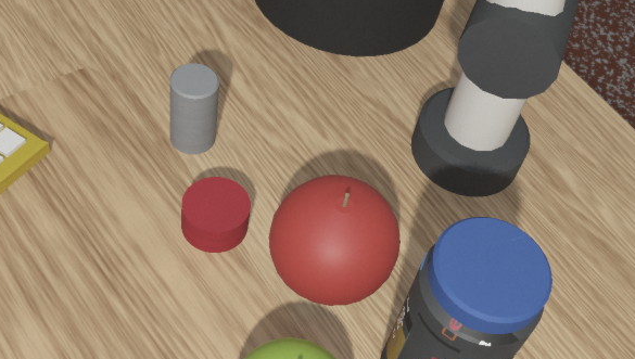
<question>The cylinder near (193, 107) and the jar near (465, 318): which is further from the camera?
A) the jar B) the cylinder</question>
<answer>B</answer>
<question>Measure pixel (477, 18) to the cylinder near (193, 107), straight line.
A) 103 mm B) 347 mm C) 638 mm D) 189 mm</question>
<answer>D</answer>
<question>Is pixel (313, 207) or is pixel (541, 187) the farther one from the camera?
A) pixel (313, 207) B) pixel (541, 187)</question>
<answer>B</answer>
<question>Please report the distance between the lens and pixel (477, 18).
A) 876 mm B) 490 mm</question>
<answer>B</answer>
